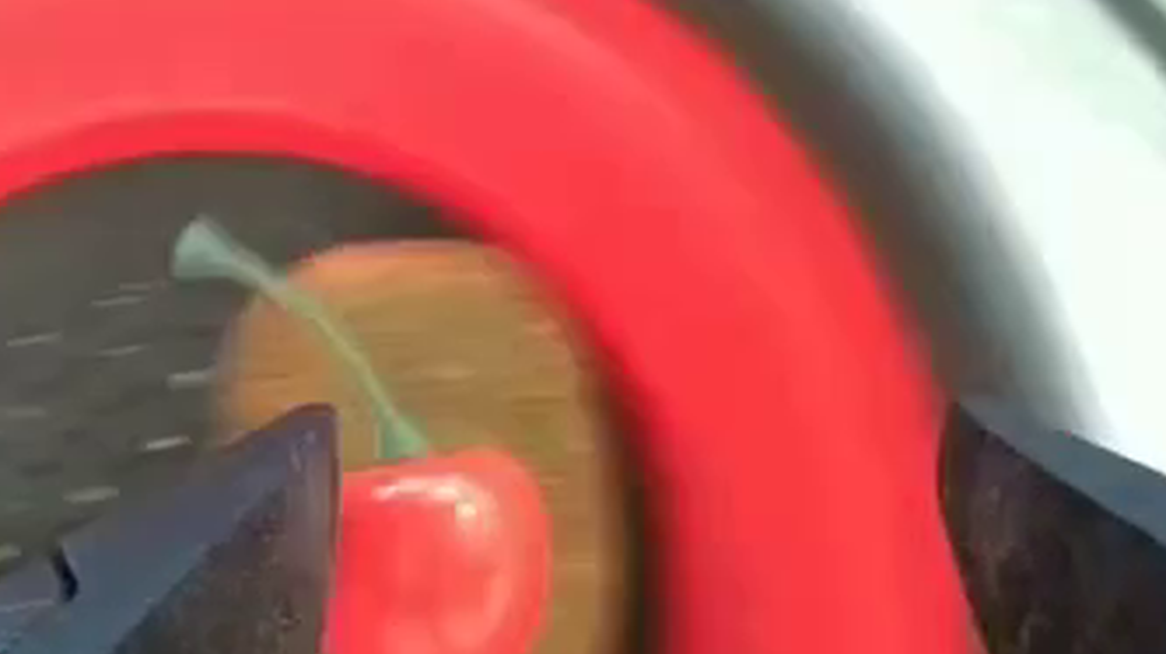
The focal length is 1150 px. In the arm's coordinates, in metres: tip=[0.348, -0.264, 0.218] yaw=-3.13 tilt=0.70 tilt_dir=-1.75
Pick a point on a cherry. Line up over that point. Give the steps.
Cherry: pixel (428, 564)
Where the gripper would land: (595, 517)
Offset right in the picture ≈ -0.021 m
Offset up in the picture ≈ -0.007 m
Picture right, in the arm's axes = (cos(yaw), sin(yaw)) = (cos(-3.13), sin(-3.13)) = (-1.000, -0.012)
Picture up, in the arm's axes = (-sin(yaw), cos(yaw)) = (0.012, -1.000)
Move = offset right × picture right + offset up × picture up = -0.021 × (-1.000, -0.012) + (-0.007) × (0.012, -1.000) = (0.021, 0.007) m
New position = tip + move = (0.348, -0.264) + (0.021, 0.007) = (0.369, -0.257) m
Length of the move = √(0.021² + 0.007²) = 0.022 m
Lined up before the move (within 0.02 m)? 0.022 ≥ 0.02, so no
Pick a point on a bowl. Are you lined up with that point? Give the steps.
Bowl: pixel (810, 519)
Where the gripper would land: (595, 517)
Offset right in the picture ≈ 0.030 m
Offset up in the picture ≈ 0.001 m
Picture right, in the arm's axes = (cos(yaw), sin(yaw)) = (cos(-3.13), sin(-3.13)) = (-1.000, -0.012)
Picture up, in the arm's axes = (-sin(yaw), cos(yaw)) = (0.012, -1.000)
Move = offset right × picture right + offset up × picture up = 0.030 × (-1.000, -0.012) + 0.001 × (0.012, -1.000) = (-0.030, -0.001) m
New position = tip + move = (0.348, -0.264) + (-0.030, -0.001) = (0.318, -0.265) m
Length of the move = √((-0.030)² + (-0.001)²) = 0.030 m
Lined up (within 0.02 m)? 0.030 ≥ 0.02, so no
